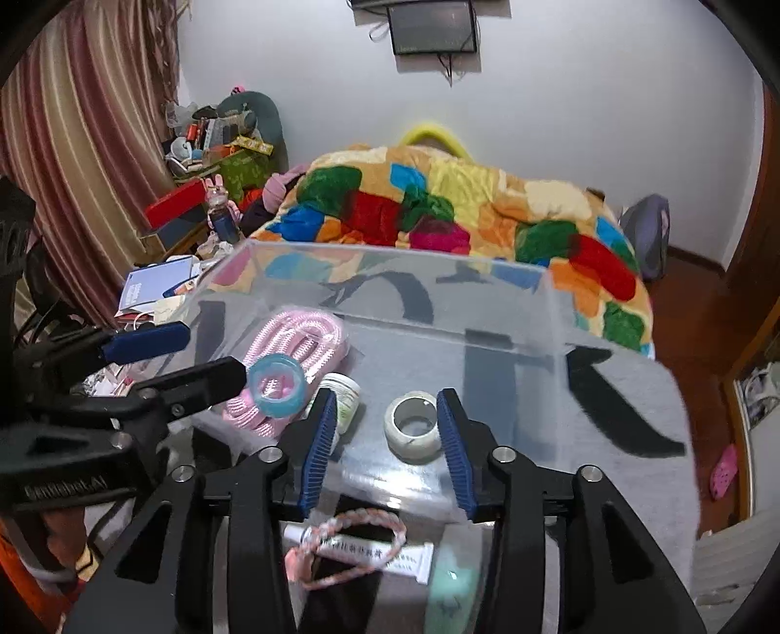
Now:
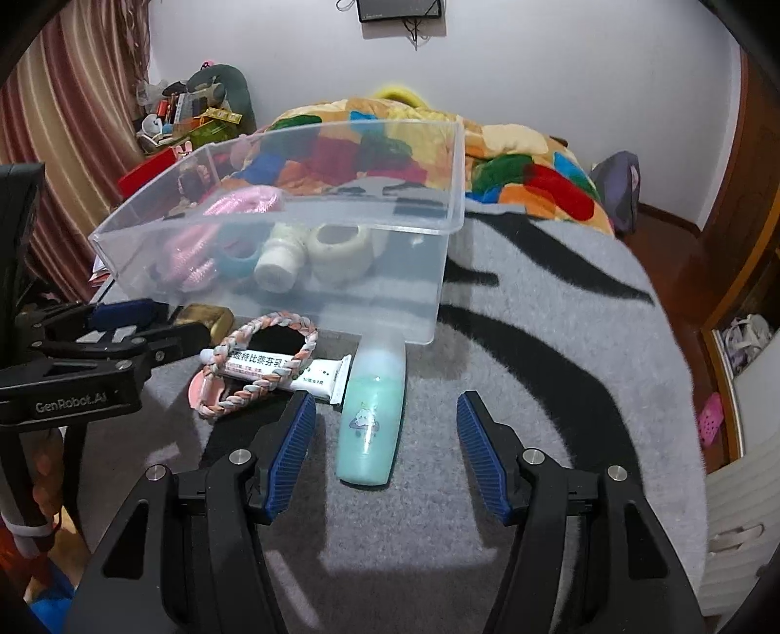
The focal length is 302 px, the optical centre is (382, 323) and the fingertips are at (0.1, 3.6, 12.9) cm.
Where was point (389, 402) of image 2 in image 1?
[468, 591]
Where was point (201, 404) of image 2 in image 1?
[299, 579]
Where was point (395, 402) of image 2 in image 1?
[472, 590]
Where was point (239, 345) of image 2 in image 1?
[329, 535]
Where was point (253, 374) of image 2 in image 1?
[346, 559]
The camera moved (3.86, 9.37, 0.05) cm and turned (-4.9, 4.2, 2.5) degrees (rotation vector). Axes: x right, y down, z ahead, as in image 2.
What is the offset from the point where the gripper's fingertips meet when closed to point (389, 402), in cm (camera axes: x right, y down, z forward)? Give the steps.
Same point in image 1: (468, 591)
Lens distortion: too large to triangulate
Estimated depth ≈ 11.8 cm
Right of the camera = (x − centre x) × depth / focal length = (389 − 382) × 11.8 / 302 = 0.3 cm
Down from the camera = (y − centre y) × depth / focal length = (402 − 323) × 11.8 / 302 = 3.1 cm
Offset = (right, down, depth) − fingertips = (0.3, 3.1, 11.8) − (0.1, 3.6, 12.9) = (0.2, -0.5, -1.1) cm
Is that point where the fingertips would close? yes
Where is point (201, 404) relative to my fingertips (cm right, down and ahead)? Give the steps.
Same point in image 1: (299, 579)
Lens distortion: too large to triangulate
Estimated depth ≈ 12.4 cm
Right of the camera ≈ -8.8 cm
Down from the camera ≈ 3.9 cm
Offset = (right, down, depth) − fingertips = (-8.8, 3.9, 12.4) − (0.1, 3.6, 12.9) = (-8.9, 0.3, -0.5) cm
Is that point where the fingertips would close? no
